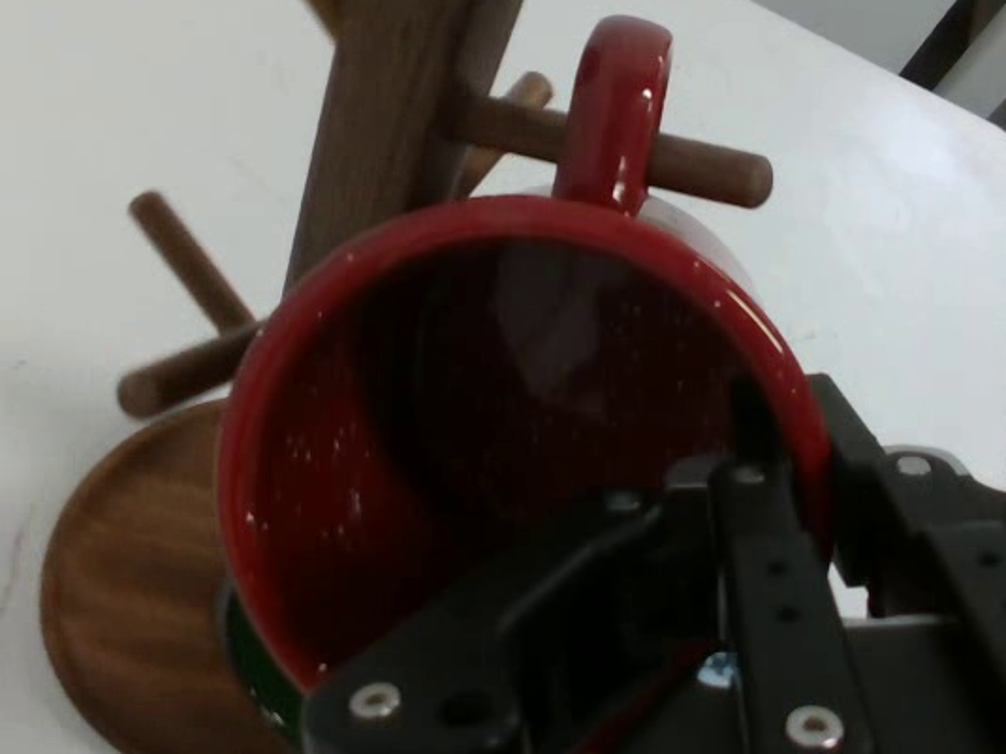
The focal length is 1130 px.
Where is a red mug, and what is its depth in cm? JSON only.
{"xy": [495, 358], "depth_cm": 23.6}
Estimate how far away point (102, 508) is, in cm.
39.6
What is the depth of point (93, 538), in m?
0.389
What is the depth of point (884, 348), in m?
0.585
